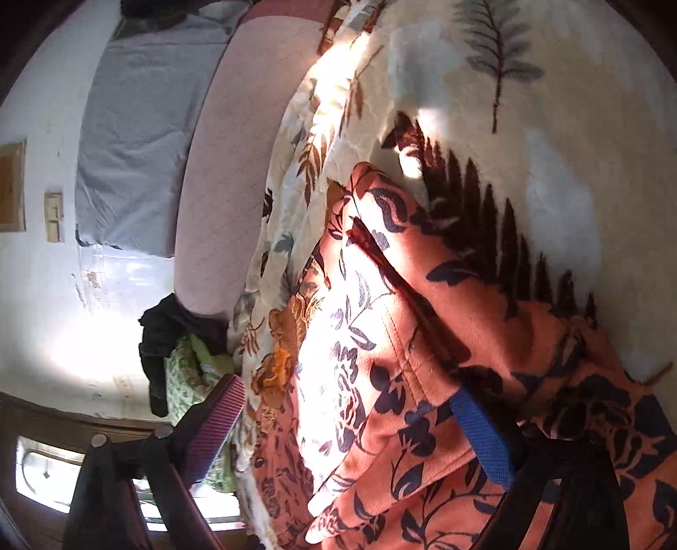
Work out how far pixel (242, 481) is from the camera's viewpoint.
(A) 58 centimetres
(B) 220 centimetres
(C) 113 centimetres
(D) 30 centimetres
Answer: A
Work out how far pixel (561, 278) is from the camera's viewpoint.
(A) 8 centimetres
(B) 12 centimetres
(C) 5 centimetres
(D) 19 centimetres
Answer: A
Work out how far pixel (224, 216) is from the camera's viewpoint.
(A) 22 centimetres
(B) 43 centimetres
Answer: B
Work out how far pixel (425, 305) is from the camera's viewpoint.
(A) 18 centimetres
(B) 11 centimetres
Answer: B
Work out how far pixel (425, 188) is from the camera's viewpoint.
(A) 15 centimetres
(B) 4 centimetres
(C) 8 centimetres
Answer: A
